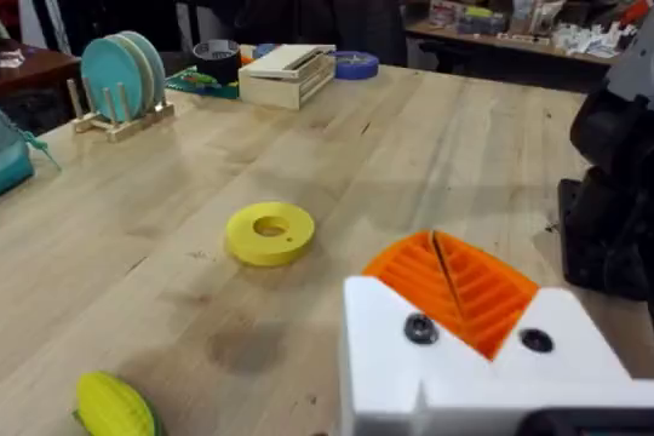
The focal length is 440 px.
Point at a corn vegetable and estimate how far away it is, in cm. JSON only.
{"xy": [116, 406], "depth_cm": 27.2}
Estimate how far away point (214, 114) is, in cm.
72.6
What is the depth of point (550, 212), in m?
0.514
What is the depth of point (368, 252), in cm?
44.7
